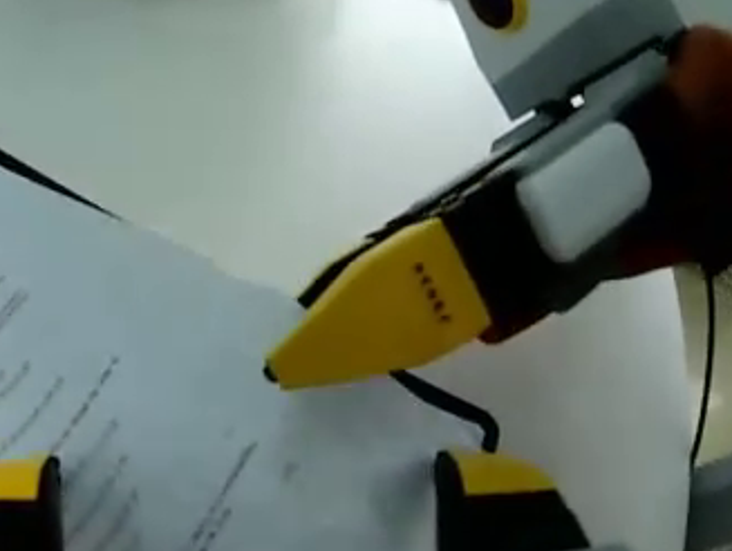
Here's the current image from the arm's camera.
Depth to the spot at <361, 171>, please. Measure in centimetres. Roughly 25.8 centimetres
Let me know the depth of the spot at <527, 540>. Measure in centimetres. Roughly 7.7 centimetres
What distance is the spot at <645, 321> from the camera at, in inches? Roughly 9.5 inches
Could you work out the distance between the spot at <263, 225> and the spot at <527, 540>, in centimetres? Roughly 17.1 centimetres
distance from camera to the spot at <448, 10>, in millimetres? Roughly 598 millimetres
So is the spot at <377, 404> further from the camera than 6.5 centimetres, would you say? Yes
